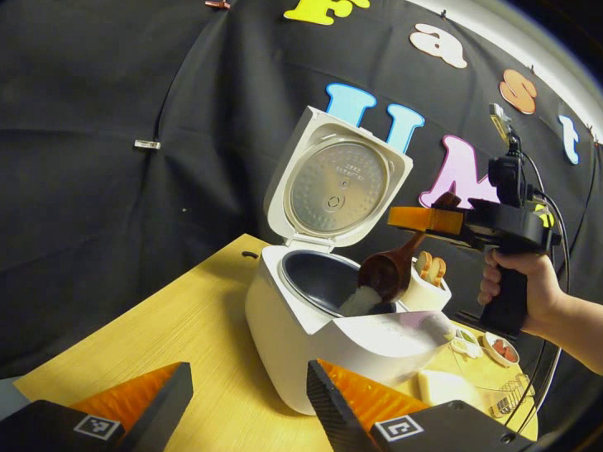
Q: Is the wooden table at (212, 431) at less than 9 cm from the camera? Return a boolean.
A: false
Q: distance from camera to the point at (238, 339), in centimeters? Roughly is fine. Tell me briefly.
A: Approximately 38 cm.
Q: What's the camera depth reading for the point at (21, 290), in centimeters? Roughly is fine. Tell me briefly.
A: It's roughly 37 cm from the lens.
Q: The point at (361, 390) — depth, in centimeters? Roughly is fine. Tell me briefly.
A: I'd say 10 cm.
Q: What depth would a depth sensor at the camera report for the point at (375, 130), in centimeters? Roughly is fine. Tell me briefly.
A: That's 76 cm.
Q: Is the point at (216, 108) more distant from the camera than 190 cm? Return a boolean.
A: false
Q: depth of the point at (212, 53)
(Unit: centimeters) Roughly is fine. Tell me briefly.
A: 69 cm, roughly.
